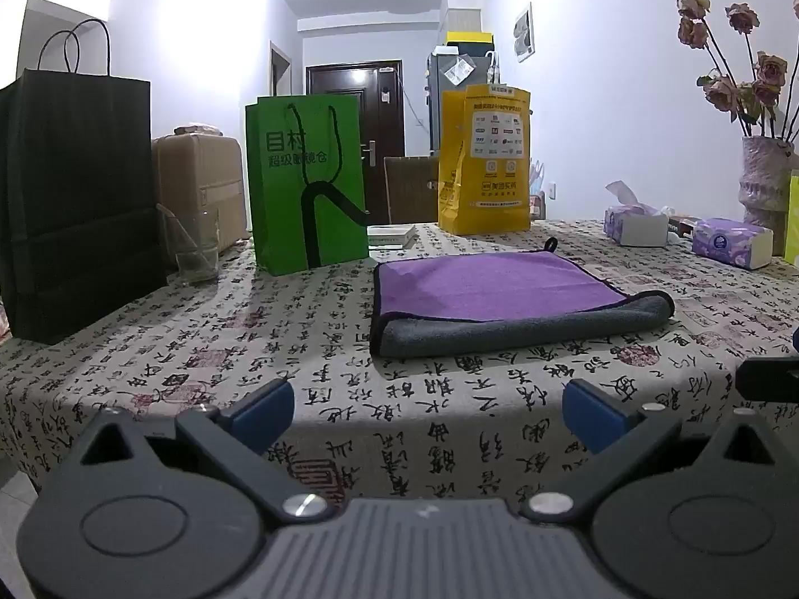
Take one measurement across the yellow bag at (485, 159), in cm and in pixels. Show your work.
Real size ~ 19.5 cm
Edges: (439, 159), (529, 159)
Size in the image = 529 - 439 = 90 px
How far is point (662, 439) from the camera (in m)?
0.07
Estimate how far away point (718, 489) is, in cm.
5.3
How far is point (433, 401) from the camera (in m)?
0.28
